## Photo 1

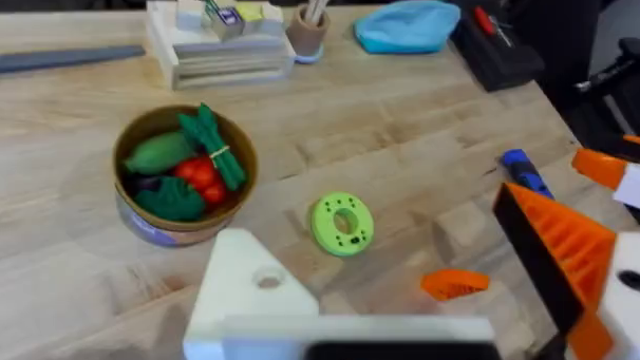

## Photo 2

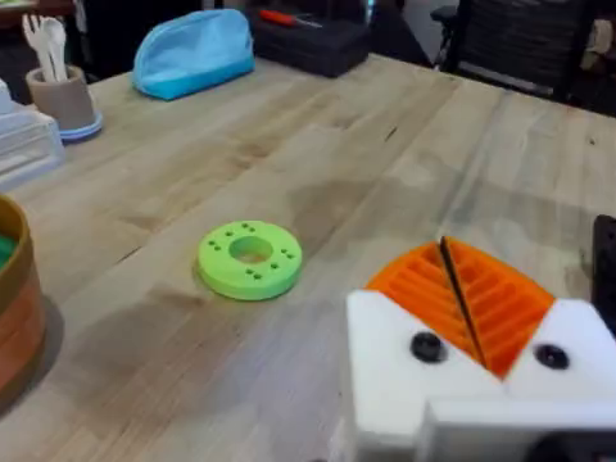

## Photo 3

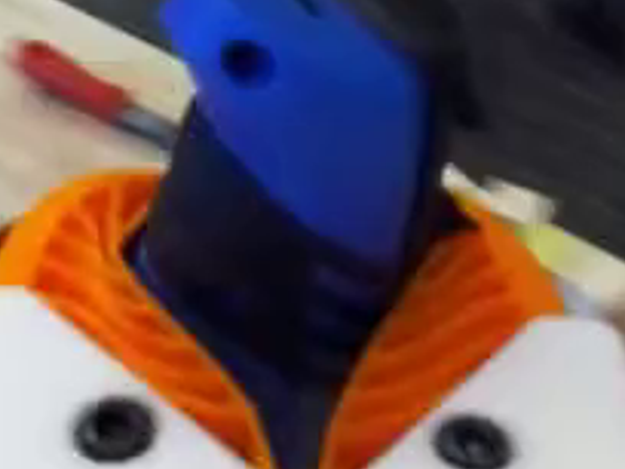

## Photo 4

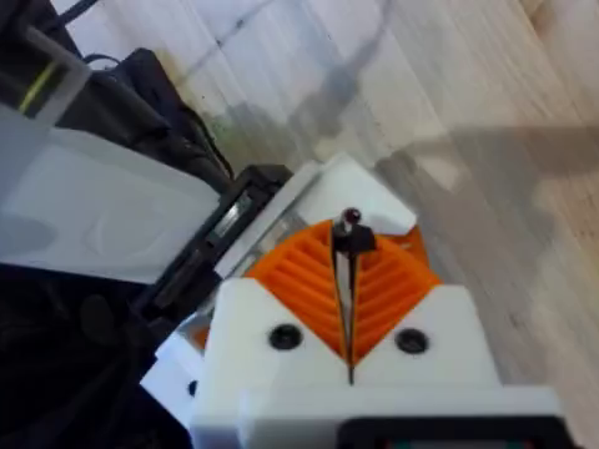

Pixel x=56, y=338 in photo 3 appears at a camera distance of 153 mm.
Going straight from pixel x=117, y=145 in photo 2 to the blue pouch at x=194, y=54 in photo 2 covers 217 mm.
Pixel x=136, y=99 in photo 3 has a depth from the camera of 847 mm.
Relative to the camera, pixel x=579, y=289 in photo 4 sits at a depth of 348 mm.
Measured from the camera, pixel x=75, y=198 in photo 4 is 177 mm away.
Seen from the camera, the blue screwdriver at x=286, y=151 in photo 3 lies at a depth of 163 mm.
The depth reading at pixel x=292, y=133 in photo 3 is 162 mm.
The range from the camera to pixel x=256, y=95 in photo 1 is 577 mm.
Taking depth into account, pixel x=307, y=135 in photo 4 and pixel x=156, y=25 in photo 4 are 179 mm apart.
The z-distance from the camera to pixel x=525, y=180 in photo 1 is 702 mm.
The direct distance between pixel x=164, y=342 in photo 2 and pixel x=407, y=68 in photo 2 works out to 753 mm.
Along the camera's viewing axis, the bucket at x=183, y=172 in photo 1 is 416 mm out.
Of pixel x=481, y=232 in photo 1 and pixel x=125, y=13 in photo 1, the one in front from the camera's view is pixel x=125, y=13 in photo 1.
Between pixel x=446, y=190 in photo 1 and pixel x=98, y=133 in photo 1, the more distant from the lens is pixel x=446, y=190 in photo 1.
